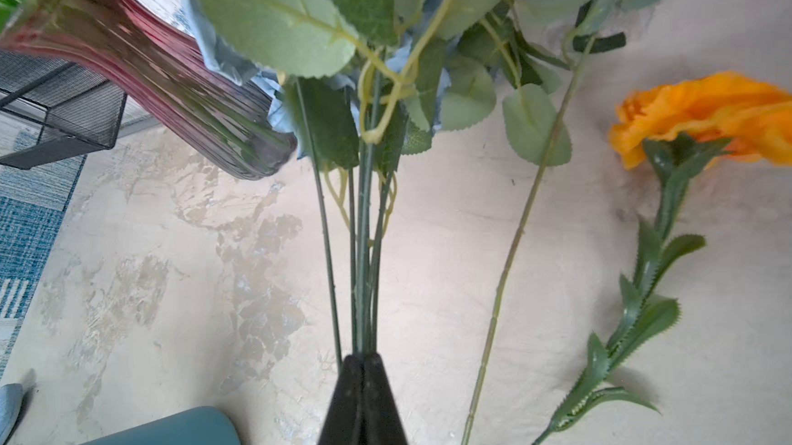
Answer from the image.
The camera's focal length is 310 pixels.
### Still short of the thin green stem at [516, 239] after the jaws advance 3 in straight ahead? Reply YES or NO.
YES

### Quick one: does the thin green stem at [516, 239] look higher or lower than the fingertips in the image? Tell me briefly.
The thin green stem at [516, 239] is higher in the image.

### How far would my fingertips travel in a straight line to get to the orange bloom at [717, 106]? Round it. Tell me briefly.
Approximately 8 in.

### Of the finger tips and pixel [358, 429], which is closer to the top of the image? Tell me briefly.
The finger tips are closer to the top edge than pixel [358, 429].

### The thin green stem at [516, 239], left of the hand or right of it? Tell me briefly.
The thin green stem at [516, 239]? right.

